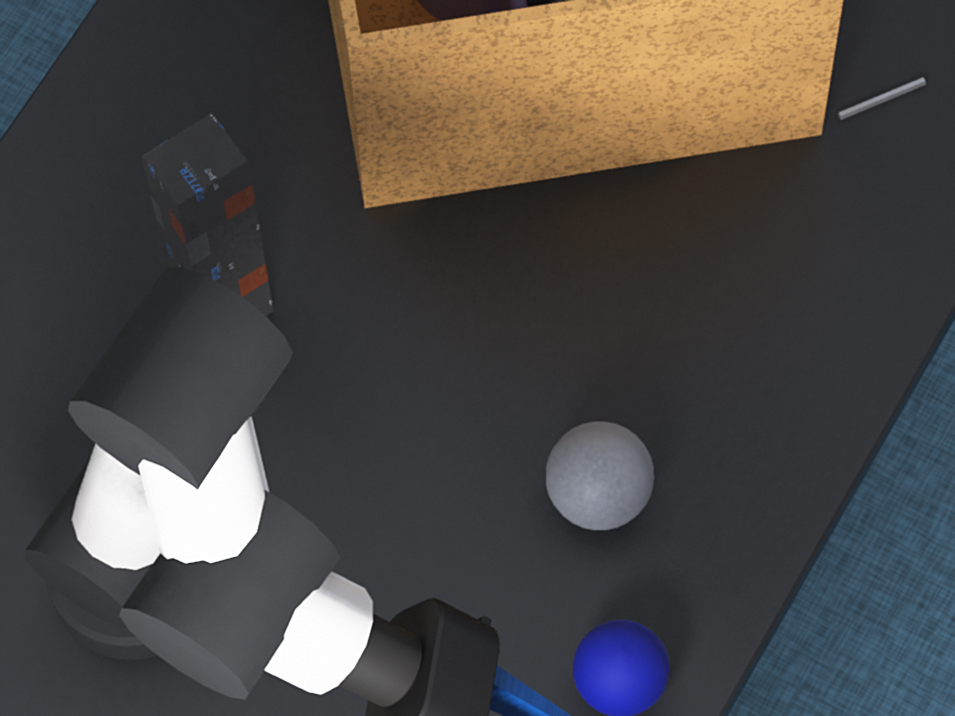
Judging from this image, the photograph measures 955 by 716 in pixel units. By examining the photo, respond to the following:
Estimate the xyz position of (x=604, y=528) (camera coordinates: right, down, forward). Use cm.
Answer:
(7.8, 10.4, 223.0)

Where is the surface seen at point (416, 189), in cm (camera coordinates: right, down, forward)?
(-3.9, -10.8, 233.6)

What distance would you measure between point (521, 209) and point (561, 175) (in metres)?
0.035

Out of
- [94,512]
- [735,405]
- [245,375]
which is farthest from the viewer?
[735,405]

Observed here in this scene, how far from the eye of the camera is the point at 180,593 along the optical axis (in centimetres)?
183.0

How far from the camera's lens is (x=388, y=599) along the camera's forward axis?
2.245 metres

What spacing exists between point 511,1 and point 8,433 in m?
0.416

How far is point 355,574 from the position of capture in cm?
225.2

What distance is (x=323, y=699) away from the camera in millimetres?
2221

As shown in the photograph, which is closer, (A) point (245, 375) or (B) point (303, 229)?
(A) point (245, 375)

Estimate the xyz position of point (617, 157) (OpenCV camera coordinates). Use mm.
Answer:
(90, -129, 2344)

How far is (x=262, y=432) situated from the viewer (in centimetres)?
229.0

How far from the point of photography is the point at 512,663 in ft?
7.310

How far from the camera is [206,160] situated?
212.0 cm

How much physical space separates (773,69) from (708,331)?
0.569ft

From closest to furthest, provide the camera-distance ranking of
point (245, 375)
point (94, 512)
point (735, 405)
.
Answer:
point (245, 375) → point (94, 512) → point (735, 405)

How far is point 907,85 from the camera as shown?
7.781ft

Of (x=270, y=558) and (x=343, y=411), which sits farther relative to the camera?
(x=343, y=411)

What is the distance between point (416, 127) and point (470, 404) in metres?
0.179

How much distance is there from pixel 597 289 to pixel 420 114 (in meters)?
0.175

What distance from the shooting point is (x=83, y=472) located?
2162 millimetres

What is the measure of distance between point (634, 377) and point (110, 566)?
0.375 meters

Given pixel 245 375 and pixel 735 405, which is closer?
pixel 245 375
